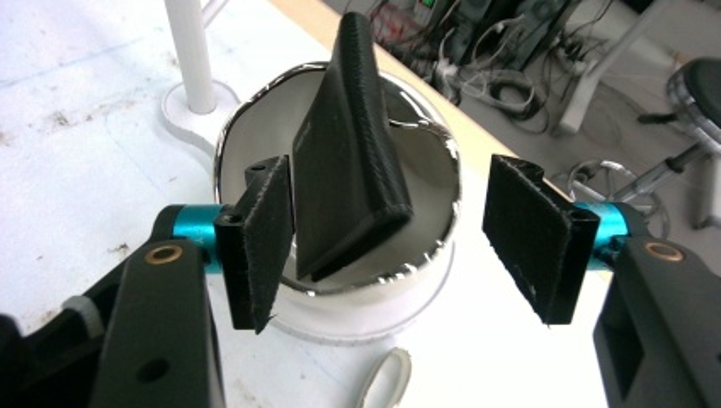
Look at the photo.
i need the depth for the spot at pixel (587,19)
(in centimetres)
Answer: 163.4 centimetres.
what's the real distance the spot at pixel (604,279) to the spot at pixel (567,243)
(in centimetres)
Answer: 27.7 centimetres.
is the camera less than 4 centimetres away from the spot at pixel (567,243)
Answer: No.
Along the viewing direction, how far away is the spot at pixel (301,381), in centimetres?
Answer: 21.4 centimetres.
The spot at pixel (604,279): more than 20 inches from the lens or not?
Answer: No.
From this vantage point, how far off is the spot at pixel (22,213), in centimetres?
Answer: 22.9 centimetres.
